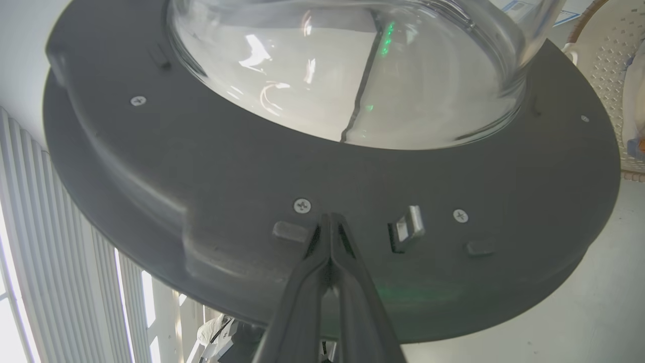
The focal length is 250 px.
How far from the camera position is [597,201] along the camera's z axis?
13.4 centimetres

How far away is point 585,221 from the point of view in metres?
0.130

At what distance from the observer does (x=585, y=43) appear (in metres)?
0.317

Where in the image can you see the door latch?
(406, 229)

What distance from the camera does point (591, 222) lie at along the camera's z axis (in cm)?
12.9

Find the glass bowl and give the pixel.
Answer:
(343, 66)
